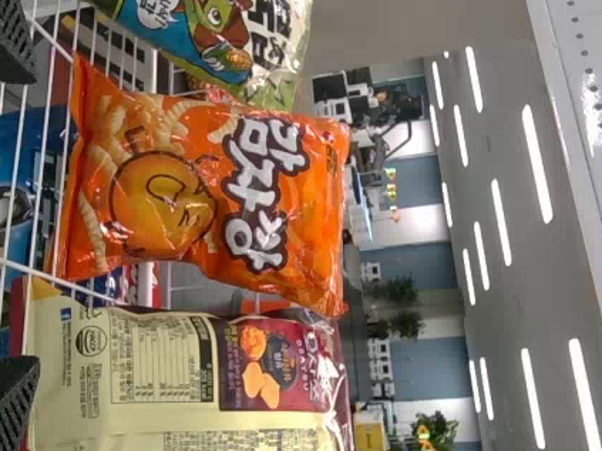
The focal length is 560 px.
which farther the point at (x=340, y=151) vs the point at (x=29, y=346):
point at (x=340, y=151)
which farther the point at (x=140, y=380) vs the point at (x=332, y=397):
point at (x=332, y=397)
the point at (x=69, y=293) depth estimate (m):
0.365
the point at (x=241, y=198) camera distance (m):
0.385
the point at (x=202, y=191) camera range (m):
0.375
